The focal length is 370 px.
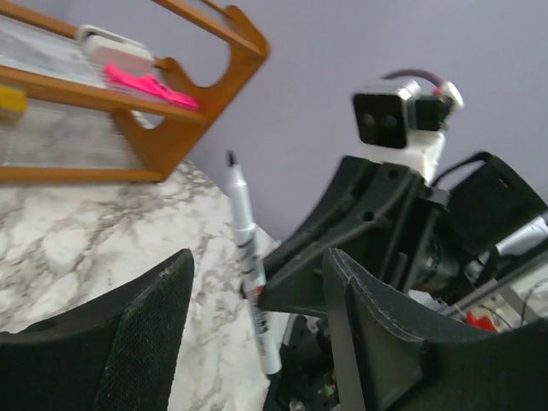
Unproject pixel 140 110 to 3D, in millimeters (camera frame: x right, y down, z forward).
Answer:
(-172, -122, 481)

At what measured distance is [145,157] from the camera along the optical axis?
0.667m

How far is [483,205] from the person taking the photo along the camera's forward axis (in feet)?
0.896

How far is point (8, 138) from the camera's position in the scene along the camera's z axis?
494 mm

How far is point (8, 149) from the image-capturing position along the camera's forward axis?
1.591ft

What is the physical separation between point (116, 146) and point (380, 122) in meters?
0.530

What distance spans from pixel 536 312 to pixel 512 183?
68.3 centimetres

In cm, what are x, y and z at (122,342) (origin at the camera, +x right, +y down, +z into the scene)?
(-3.2, 2.9, 7.7)

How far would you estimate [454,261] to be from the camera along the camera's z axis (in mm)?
303

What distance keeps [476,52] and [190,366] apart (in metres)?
0.681

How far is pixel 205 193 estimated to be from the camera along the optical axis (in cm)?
75.4

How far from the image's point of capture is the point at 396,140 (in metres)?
0.253

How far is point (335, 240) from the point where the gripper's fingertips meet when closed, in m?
0.071

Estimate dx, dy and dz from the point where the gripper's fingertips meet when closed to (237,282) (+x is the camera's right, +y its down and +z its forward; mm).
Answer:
(-56, 113, 489)

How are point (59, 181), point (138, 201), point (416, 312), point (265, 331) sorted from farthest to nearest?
point (138, 201) > point (59, 181) > point (265, 331) > point (416, 312)

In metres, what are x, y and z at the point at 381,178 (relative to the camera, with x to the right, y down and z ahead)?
(0.067, -0.017, 0.231)

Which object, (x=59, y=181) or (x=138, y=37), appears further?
(x=138, y=37)

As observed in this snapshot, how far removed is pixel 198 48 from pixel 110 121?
0.231 m

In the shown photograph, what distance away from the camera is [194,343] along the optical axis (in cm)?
48.8

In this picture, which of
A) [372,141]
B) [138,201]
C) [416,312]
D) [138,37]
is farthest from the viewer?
[138,37]

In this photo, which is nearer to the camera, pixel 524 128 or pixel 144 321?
pixel 144 321

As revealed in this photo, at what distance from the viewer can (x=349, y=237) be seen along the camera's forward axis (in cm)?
20.9

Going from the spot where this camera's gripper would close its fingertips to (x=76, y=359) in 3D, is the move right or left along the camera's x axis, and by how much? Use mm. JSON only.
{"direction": "left", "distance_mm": 25}

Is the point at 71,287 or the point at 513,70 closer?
the point at 71,287

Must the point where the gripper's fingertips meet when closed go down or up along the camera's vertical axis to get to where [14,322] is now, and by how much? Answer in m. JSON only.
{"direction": "down", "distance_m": 0.093}

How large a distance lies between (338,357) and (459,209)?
0.682 ft

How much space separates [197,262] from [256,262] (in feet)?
1.420
